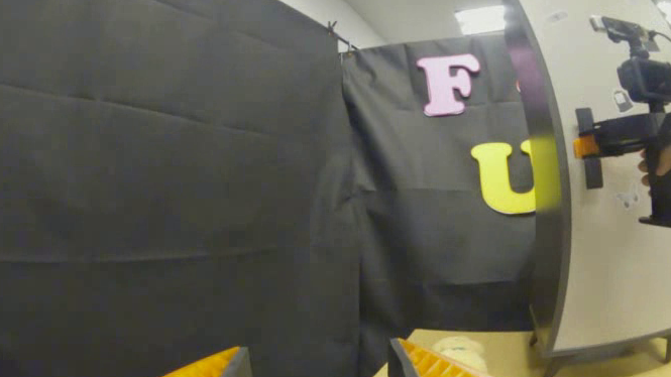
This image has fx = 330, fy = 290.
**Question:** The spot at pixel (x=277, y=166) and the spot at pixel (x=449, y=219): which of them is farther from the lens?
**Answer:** the spot at pixel (x=449, y=219)

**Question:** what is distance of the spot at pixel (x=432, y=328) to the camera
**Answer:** about 4.0ft

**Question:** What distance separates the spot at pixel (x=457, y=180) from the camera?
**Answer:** about 4.3ft

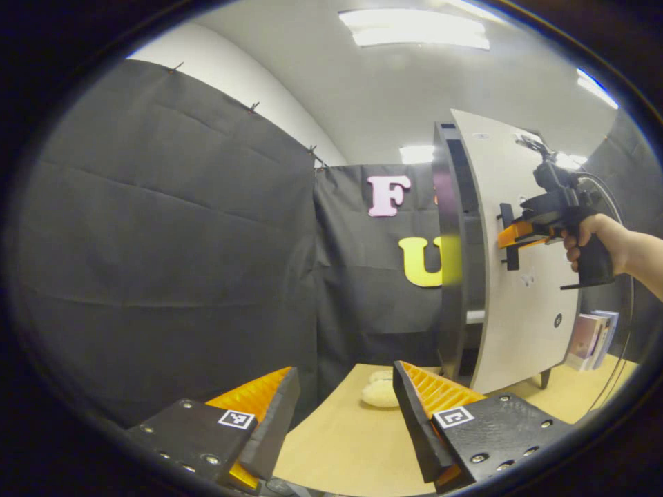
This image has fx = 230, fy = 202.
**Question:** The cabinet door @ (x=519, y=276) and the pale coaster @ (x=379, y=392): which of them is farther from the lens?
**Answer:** the pale coaster

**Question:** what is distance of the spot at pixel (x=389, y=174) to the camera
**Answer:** about 5.0ft

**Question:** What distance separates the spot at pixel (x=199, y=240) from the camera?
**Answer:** about 2.3ft

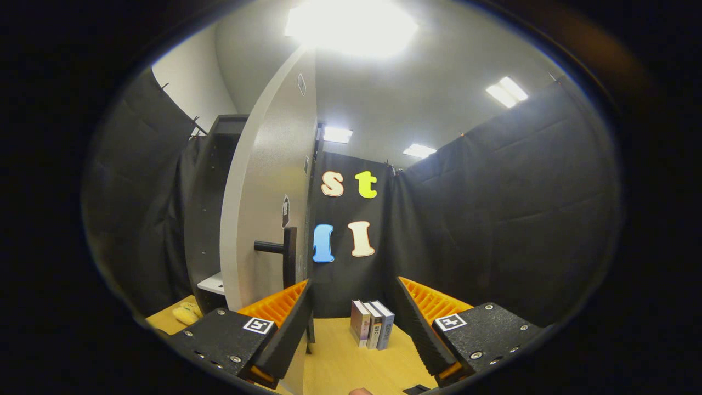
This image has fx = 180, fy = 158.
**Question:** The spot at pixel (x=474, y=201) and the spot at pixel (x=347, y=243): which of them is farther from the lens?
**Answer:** the spot at pixel (x=347, y=243)

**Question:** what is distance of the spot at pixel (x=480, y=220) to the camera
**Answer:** about 0.8ft

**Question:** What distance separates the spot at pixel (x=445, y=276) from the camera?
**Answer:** about 0.9ft

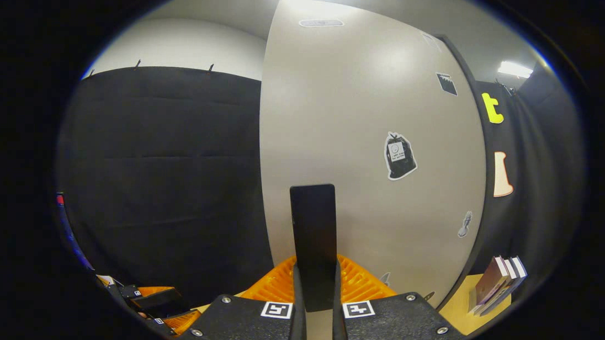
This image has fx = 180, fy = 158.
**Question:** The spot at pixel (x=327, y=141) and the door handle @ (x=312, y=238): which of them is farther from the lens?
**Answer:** the spot at pixel (x=327, y=141)

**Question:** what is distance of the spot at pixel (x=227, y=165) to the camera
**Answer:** about 2.3ft

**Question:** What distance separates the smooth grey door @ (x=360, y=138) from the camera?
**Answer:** about 0.5ft

